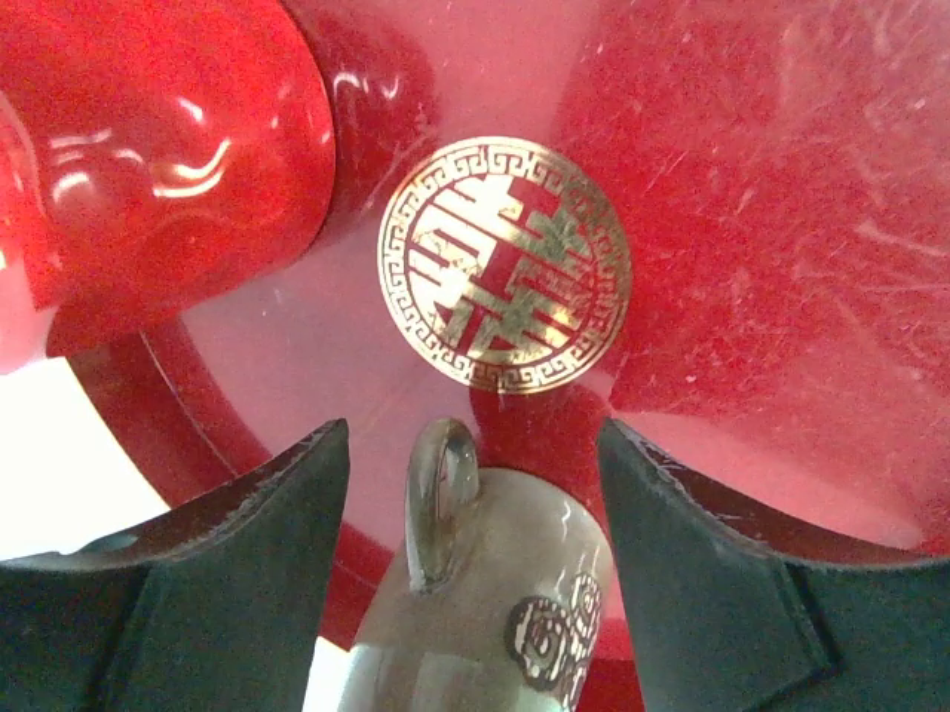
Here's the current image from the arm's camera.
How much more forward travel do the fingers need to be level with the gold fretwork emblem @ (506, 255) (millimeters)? Close to 37 mm.
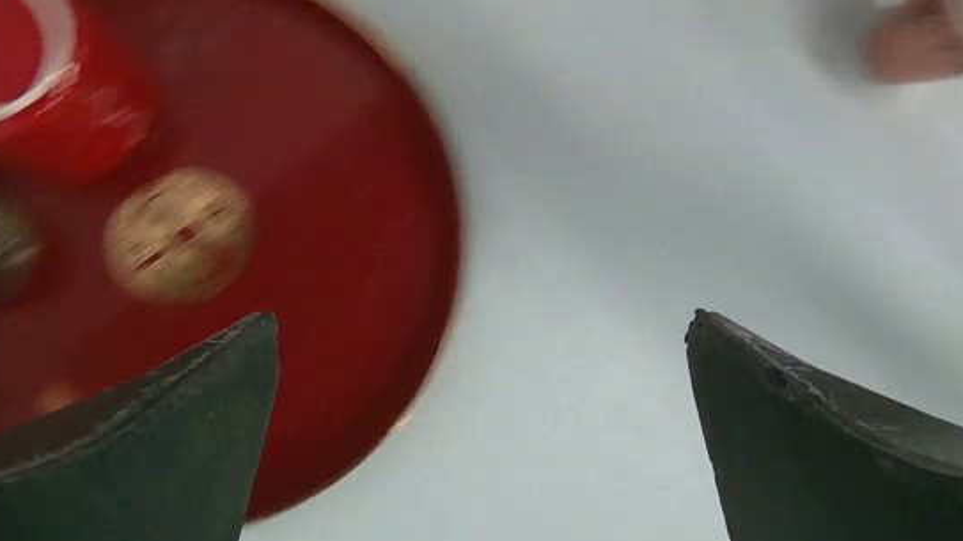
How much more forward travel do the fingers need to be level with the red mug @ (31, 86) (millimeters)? Close to 150 mm.
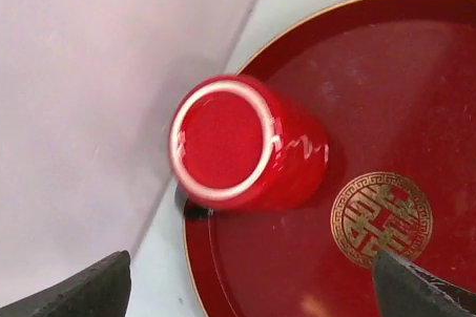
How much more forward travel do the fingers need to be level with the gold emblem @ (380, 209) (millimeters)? Close to 106 mm.
